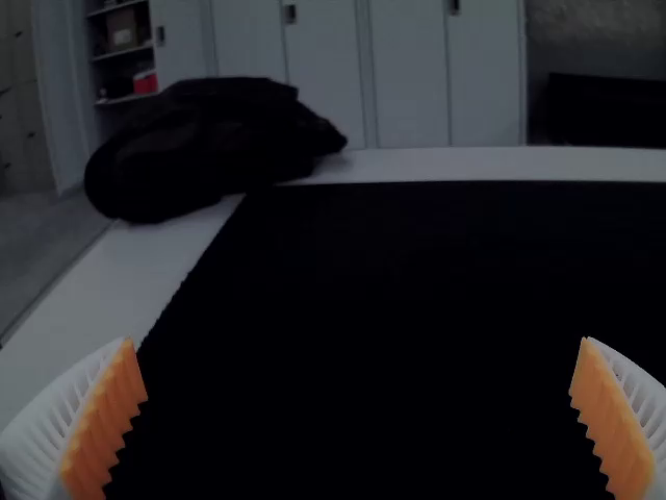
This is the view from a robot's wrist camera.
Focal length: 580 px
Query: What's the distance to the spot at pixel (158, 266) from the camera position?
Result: Around 70.6 cm.
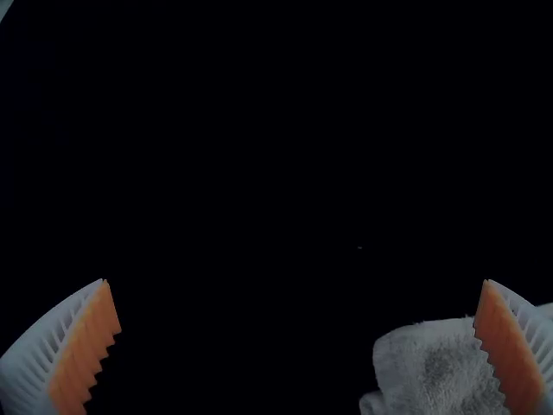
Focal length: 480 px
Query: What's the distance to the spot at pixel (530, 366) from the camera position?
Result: Around 9.5 cm.
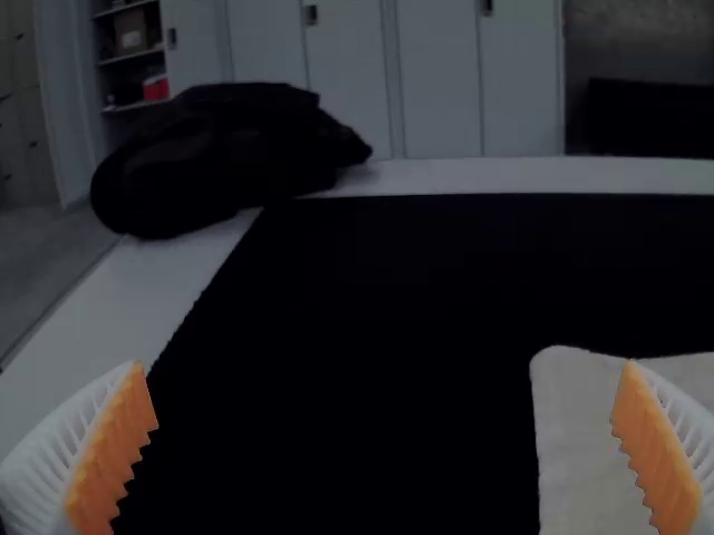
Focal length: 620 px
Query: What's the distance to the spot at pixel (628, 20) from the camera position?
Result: Around 363.9 cm.
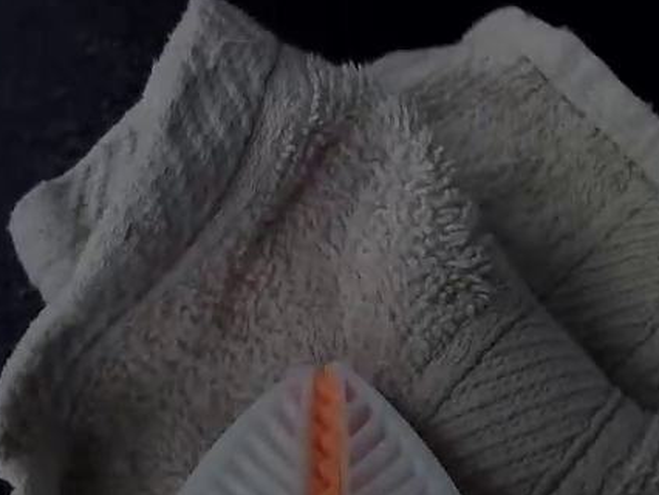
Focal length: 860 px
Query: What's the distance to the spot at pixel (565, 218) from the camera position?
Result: Around 14.5 cm.
